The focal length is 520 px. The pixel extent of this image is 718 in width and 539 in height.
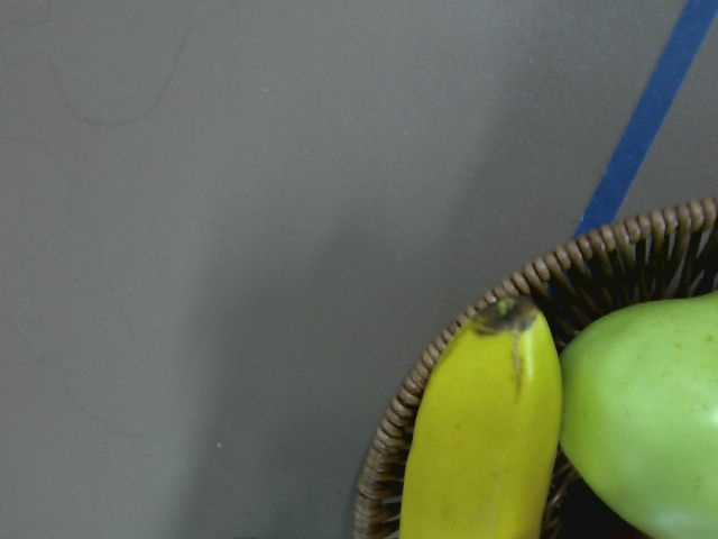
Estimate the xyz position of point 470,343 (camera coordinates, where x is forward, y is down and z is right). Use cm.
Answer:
(13.2, 1.9, 2.8)

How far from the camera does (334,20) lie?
7.50 inches

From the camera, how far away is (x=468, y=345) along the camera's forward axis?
132mm

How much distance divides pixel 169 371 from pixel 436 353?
0.128 m

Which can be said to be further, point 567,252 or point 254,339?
point 254,339

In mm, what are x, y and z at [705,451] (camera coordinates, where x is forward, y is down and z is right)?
(116, 42, 78)

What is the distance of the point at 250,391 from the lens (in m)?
0.220

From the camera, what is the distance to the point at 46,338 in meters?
0.235

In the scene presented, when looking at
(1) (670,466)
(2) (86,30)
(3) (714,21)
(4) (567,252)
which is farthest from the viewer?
(2) (86,30)

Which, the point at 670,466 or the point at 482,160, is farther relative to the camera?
the point at 482,160

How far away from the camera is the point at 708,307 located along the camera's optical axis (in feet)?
0.434

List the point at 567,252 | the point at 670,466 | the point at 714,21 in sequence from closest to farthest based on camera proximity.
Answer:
the point at 670,466, the point at 567,252, the point at 714,21

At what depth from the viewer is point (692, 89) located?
172mm

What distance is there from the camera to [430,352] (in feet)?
0.519

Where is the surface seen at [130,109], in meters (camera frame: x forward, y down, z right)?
(0.211, -0.064, -0.093)

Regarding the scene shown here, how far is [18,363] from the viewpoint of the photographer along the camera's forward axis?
240mm

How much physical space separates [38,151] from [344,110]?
0.135 m

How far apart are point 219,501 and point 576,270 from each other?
18.1cm

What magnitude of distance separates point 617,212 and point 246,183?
5.47 inches

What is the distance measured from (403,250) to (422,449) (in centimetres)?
8.1

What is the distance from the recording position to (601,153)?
0.180 meters

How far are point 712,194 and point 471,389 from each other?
0.385 feet

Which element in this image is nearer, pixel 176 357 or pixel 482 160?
pixel 482 160
